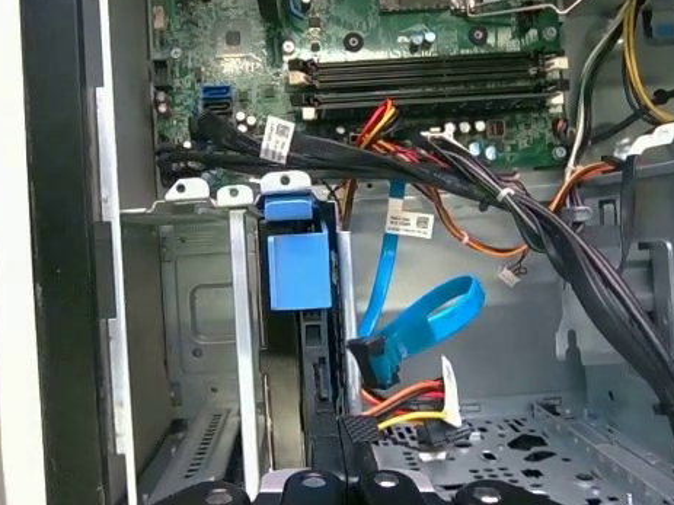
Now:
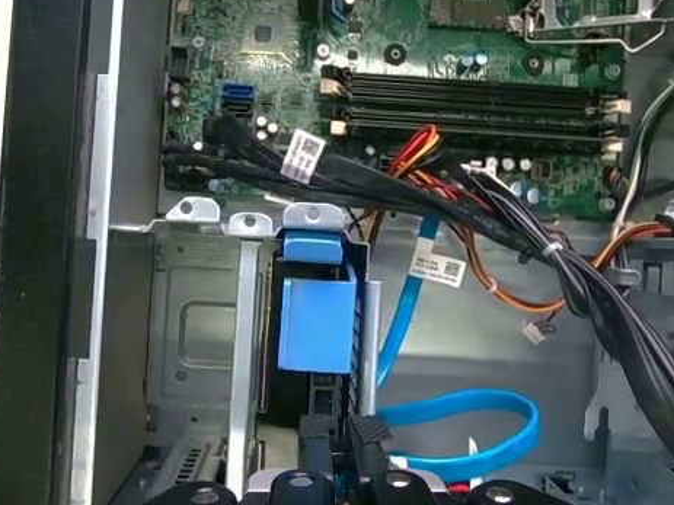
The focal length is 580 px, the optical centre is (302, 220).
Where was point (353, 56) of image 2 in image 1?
[315, 48]
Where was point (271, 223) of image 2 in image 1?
[251, 192]
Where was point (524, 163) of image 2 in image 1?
[479, 125]
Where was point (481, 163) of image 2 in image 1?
[439, 129]
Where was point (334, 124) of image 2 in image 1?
[305, 110]
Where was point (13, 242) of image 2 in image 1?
[45, 231]
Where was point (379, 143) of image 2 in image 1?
[348, 123]
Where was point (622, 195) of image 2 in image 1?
[571, 143]
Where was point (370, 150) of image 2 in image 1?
[340, 130]
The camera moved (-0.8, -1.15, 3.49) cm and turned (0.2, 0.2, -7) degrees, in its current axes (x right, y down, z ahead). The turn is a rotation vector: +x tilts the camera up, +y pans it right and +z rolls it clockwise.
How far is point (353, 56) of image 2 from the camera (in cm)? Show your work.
Match in image 1: (315, 48)
Lens distortion: small
Corrected for the turn = (315, 48) rotated by (-0.2, -0.2, 7) degrees = (334, 53)
Parallax in x = 334 − 353 = -19 px
Pixels from centre = 334 − 302 = 32 px
Depth = (focal length × move right − pixels from centre × move ahead) / parallax = (580 × (-0.8) − 32 × 3.49) / (-19) = (-464 − 111.68) / (-19) = -575.68 / (-19) = 30.3 cm
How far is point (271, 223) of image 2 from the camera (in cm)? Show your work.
Match in image 1: (251, 192)
Lens distortion: small
Corrected for the turn = (251, 192) rotated by (-0.2, -0.2, 7) degrees = (253, 188)
Parallax in y = 188 − 223 = -35 px
Pixels from centre = 188 − 220 = -32 px
Depth = (focal length × move down − pixels from centre × move ahead) / parallax = (580 × (-1.15) − (-32) × 3.49) / (-35) = (-667 − (-111.68)) / (-35) = -555.32 / (-35) = 15.9 cm
